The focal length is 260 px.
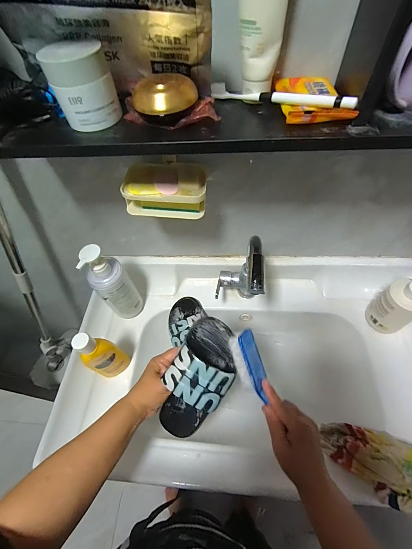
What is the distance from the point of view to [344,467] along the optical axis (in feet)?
1.51

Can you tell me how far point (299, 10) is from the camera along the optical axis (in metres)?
0.29

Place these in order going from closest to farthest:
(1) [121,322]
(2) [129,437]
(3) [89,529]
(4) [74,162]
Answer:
(2) [129,437] < (4) [74,162] < (1) [121,322] < (3) [89,529]

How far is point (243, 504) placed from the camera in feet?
3.26

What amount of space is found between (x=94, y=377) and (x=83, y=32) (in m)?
0.61

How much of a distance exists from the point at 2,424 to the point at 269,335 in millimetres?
1388

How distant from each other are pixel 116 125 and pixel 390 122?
32.6 cm

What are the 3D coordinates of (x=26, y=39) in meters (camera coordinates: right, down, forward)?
(-0.213, -0.279, 0.305)

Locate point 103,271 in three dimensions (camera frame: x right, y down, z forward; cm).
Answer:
(-21.7, -0.6, 54.4)

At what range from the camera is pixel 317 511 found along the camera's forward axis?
317mm

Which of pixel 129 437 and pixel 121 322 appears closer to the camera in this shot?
pixel 129 437

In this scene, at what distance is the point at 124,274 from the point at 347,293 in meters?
0.55

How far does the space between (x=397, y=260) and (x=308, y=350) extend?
0.31m

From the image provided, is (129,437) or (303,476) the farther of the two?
(129,437)

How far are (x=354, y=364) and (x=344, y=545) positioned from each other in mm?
355

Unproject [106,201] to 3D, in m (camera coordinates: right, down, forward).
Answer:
(-0.219, -0.160, 0.564)

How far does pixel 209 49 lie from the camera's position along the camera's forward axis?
302 mm

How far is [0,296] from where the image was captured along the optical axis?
1156 millimetres

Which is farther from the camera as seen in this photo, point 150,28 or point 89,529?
point 89,529

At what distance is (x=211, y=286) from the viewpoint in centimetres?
69.1

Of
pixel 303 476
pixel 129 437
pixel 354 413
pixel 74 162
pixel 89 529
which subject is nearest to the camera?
pixel 303 476

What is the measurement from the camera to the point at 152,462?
0.49 m

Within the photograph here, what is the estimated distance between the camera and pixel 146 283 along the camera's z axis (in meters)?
0.71
